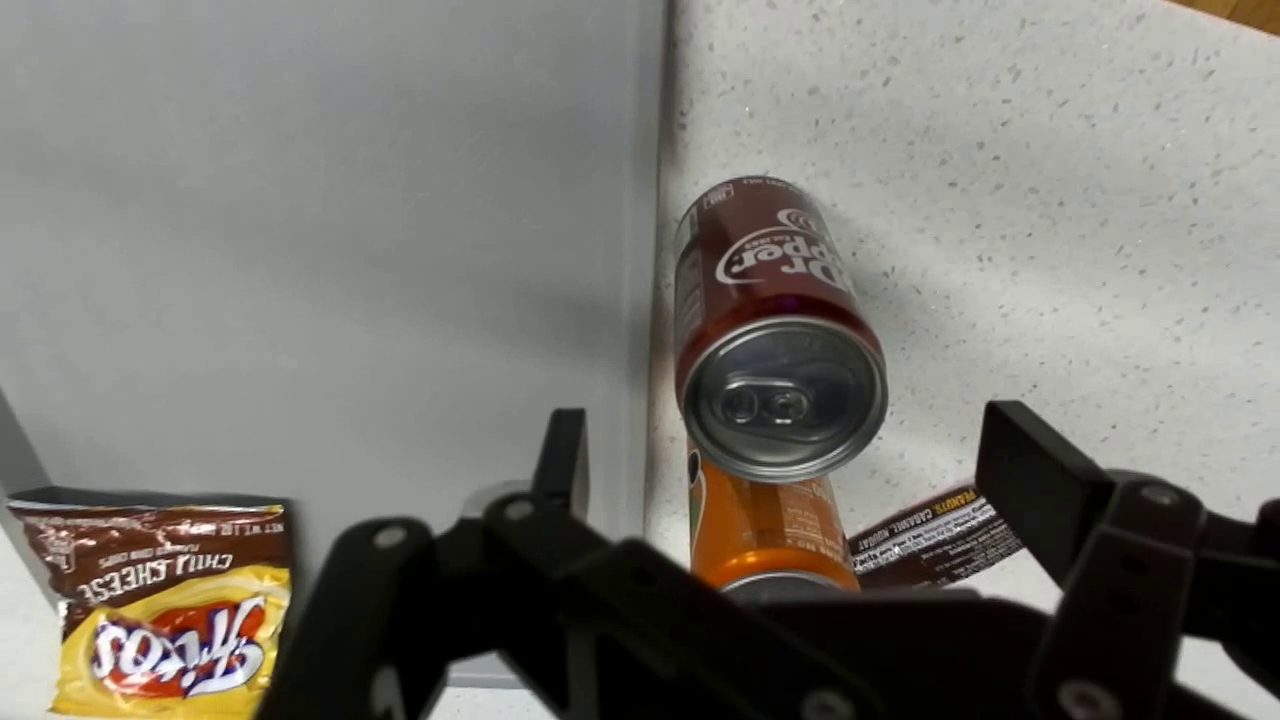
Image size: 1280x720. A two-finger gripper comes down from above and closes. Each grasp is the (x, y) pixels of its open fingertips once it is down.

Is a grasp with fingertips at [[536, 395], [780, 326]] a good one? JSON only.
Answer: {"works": false, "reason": "finger_hits_object"}

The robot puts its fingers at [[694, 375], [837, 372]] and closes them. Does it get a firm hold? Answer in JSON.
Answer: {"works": false, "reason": "too_narrow"}

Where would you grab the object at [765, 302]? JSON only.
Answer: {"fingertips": [[642, 372], [902, 310]]}

